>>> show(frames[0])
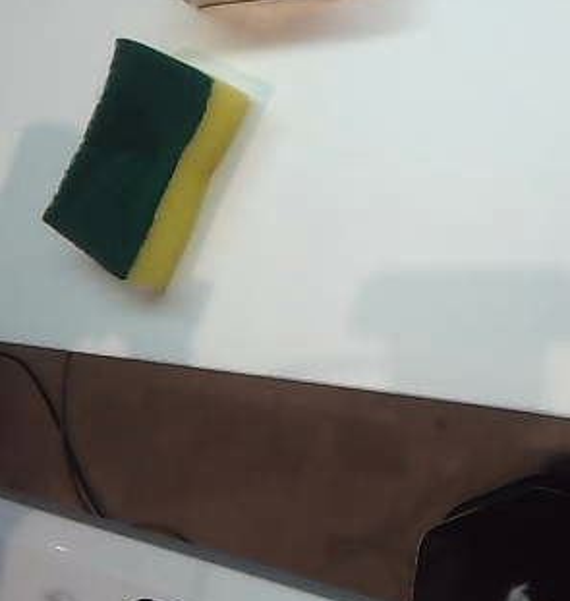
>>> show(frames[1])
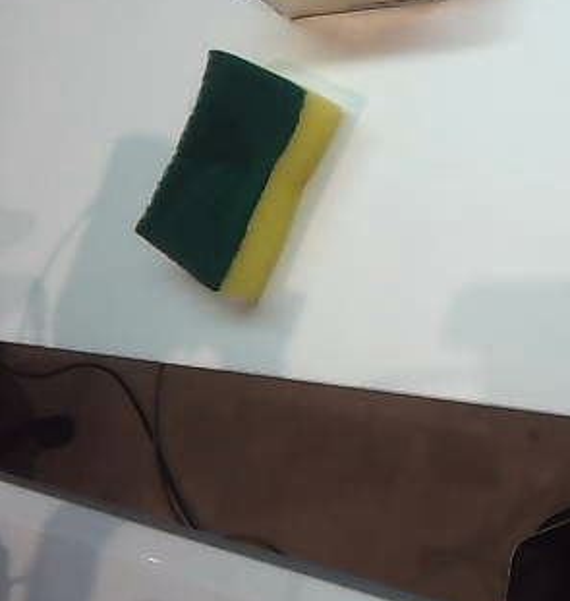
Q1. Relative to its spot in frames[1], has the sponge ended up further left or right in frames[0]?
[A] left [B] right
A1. [A] left

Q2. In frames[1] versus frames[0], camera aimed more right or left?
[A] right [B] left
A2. [B] left

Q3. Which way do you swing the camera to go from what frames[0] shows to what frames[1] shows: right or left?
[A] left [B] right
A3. [A] left

